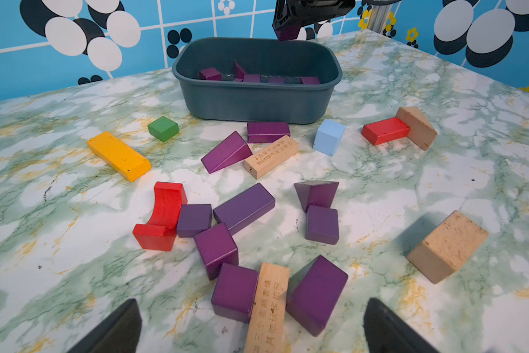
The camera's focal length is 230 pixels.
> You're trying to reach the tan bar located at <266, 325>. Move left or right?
Right, that's it.
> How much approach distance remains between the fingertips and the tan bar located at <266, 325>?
That'd be 0.044 meters.
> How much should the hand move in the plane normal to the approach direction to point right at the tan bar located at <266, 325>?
Move the gripper 0.014 meters to the right and 0.079 meters down.
